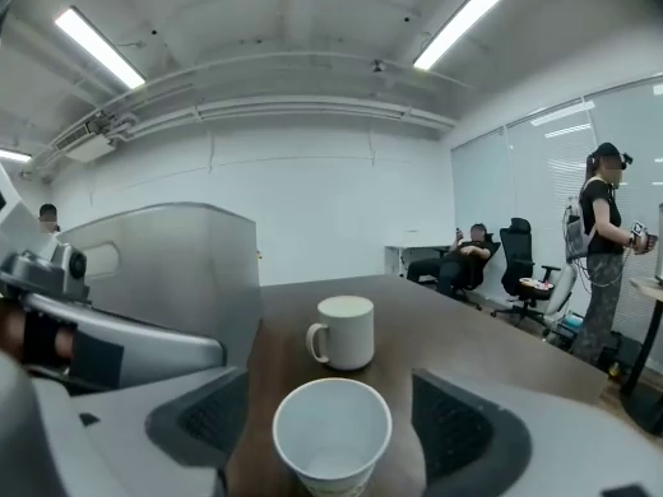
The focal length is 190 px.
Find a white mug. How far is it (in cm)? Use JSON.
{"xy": [343, 330], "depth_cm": 25.5}
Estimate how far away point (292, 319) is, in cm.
46.7
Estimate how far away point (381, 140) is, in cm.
268.2
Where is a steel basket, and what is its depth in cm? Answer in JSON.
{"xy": [166, 268], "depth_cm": 15.0}
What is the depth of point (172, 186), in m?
2.31
